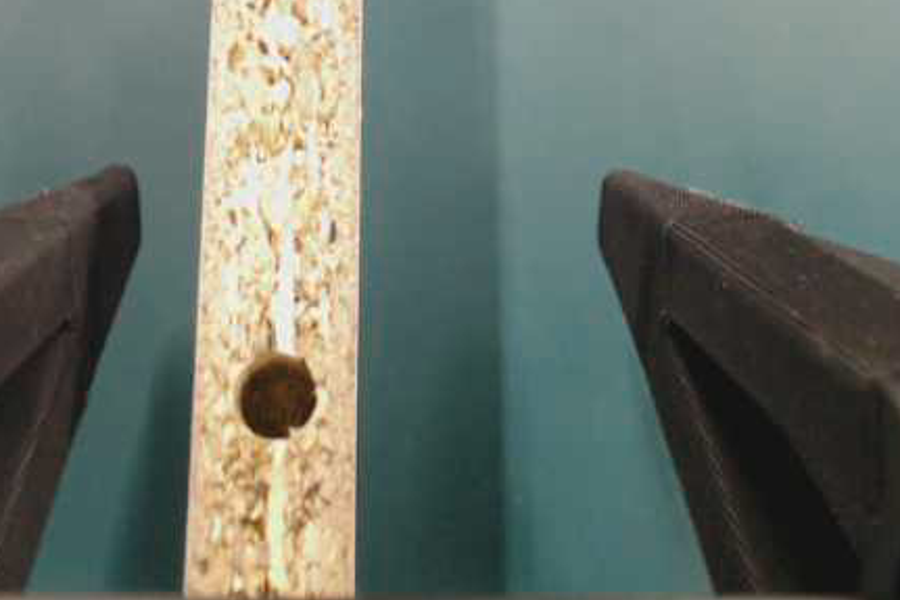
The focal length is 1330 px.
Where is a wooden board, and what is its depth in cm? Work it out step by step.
Position in the image: (287, 74)
Edges: (207, 125), (360, 127)
Apparent size = sqrt((360 - 207)^2 + (127 - 125)^2) = 153 px
Physical size: about 1.5 cm
Distance from the camera = focal length * physical size / apparent size = 1330 * 1.5 / 153 = 13.0 cm
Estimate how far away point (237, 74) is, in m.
0.133
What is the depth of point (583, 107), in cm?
18.9
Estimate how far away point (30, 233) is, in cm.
12.5
